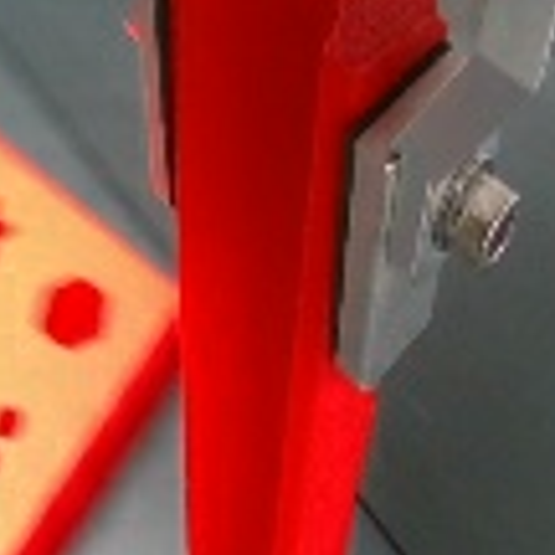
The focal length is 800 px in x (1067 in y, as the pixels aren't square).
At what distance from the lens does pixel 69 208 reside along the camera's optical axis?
445 mm

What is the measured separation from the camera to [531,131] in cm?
37.8

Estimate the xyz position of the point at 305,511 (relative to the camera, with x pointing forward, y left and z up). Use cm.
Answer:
(18.7, -0.7, -4.2)

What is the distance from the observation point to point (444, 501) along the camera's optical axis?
40.0cm

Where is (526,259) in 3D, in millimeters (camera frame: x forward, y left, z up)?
(379, -115, 5)

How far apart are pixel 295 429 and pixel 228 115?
2.08 inches

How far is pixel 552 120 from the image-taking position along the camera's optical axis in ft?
1.228

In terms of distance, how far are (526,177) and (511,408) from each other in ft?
0.267

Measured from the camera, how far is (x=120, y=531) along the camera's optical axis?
0.414m

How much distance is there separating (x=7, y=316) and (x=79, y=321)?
37mm

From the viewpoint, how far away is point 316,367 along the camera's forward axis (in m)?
0.162

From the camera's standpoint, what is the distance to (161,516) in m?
0.420

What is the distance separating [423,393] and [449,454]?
1.04 inches

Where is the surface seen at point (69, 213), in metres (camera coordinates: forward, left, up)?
(0.443, 0.115, 0.026)

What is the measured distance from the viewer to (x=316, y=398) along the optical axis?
0.167 meters

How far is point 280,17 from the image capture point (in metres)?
0.144
